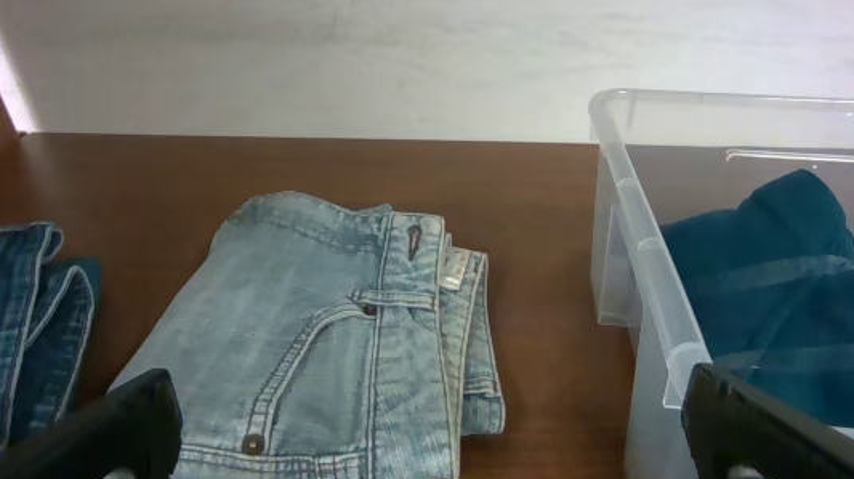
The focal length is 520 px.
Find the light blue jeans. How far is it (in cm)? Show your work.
Location: (318, 345)
Edge pixels: (143, 345), (489, 342)
Size in the image = √((489 - 143)² + (345 - 342)²) = 346 px
Real size ≈ 19.7 cm
Depth = focal length × real size / size in the image = 520 × 19.7 / 346 = 29.6 cm
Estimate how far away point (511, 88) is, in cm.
59.9
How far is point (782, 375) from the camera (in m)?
0.23
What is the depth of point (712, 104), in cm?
34.8
